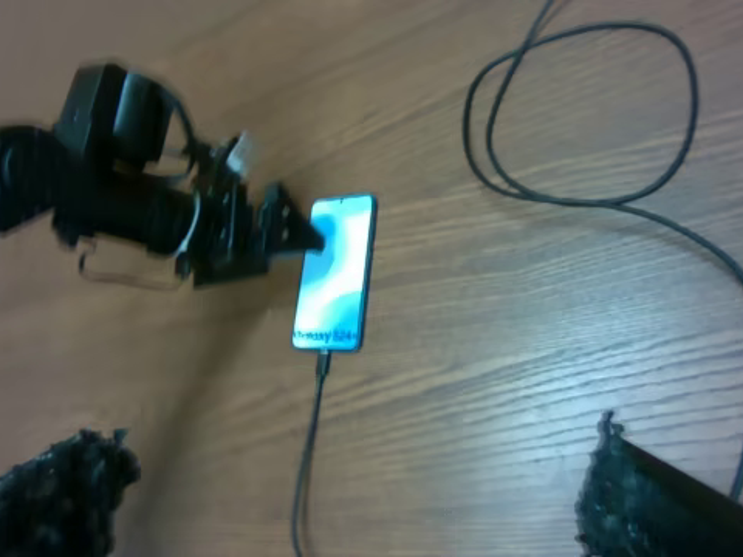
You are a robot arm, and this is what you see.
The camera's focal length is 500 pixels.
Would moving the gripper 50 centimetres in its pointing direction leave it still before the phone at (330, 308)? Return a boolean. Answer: false
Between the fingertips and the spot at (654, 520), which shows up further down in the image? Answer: the spot at (654, 520)
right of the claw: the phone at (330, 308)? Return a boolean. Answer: false
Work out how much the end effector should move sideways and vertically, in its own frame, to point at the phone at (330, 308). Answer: left: 3.0 centimetres; down: 15.9 centimetres
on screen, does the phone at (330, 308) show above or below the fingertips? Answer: above
